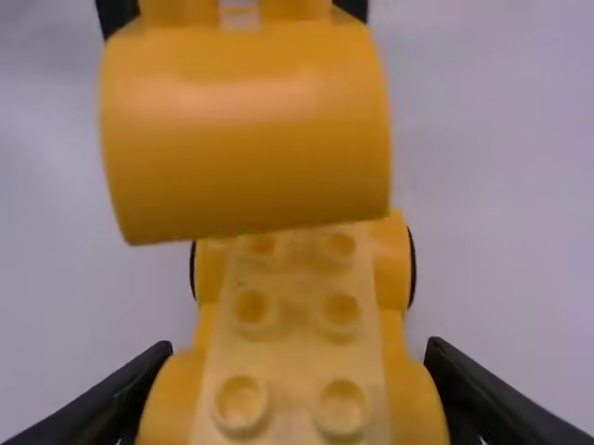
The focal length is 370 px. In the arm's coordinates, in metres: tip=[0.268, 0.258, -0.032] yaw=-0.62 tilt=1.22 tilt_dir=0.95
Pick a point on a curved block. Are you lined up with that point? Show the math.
Curved block: at (247, 135)
Going straight down, the gripper lands at: (300, 360)
Error right in the picture: about -0.006 m
Error up in the picture: about -0.005 m, after correcting for the viewing angle (in raw pixels, the point is above the landing spot)
Picture right, in the arm's axes = (cos(yaw), sin(yaw)) = (cos(-0.62), sin(-0.62)) = (0.814, -0.581)
Picture up, in the arm's axes = (-sin(yaw), cos(yaw)) = (0.581, 0.814)
Move = error right * picture right + error up * picture up = -0.006 * (0.814, -0.581) + (-0.005) * (0.581, 0.814) = (-0.008, -0.001) m
Target = tip + move = (0.268, 0.258) + (-0.008, -0.001) = (0.260, 0.257) m
Distance to move = sqrt((-0.008)^2 + (-0.001)^2) = 0.008 m
Lined up (within 0.02 m)? 0.008 < 0.02, so yes
